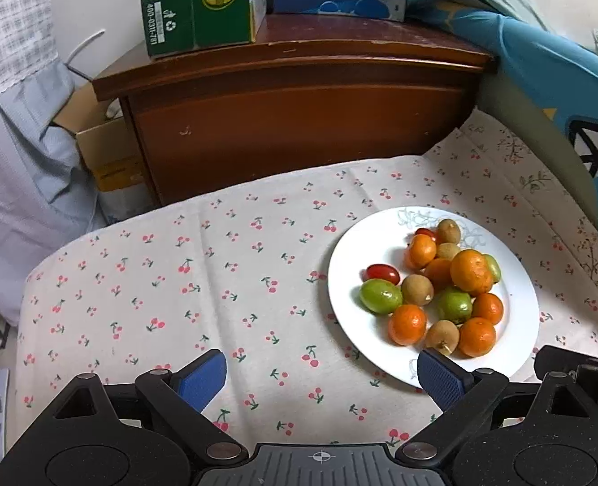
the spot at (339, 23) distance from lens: 40.9cm
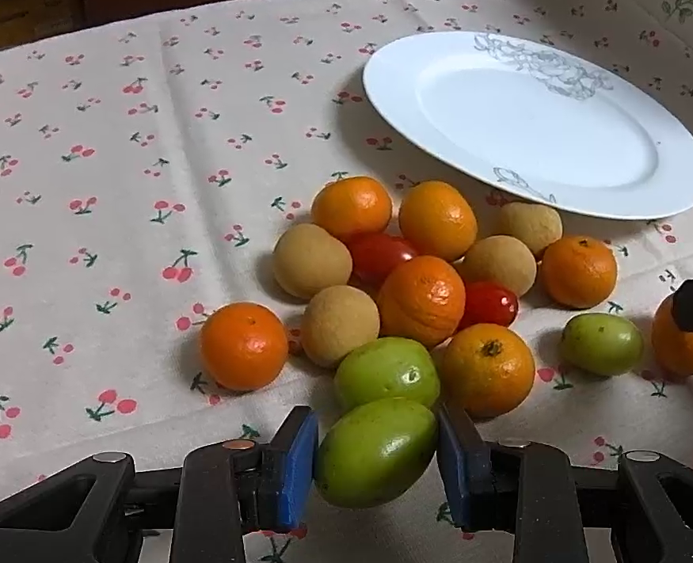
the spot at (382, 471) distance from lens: 13.0cm
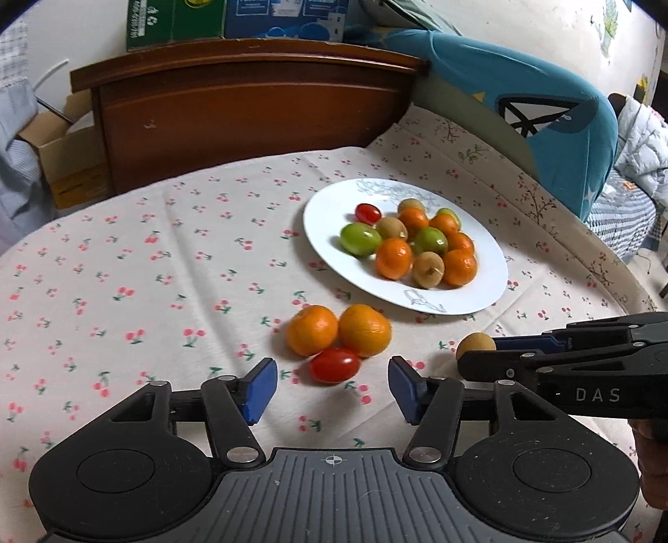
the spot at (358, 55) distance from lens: 32.9cm
